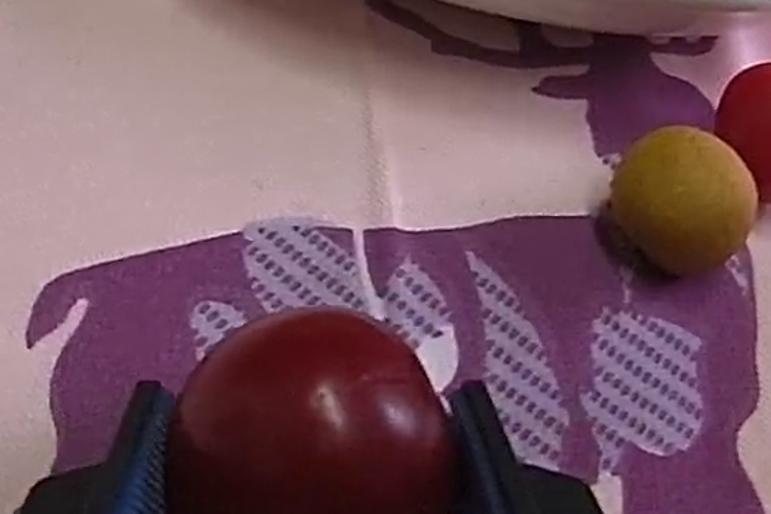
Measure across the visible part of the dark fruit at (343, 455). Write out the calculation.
Physical size ≈ 3.7 cm
Edges: (166, 455), (454, 455)
Apparent size = 454 - 166 = 288 px
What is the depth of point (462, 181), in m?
0.168
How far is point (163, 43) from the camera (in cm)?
18.7
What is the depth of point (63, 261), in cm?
15.0
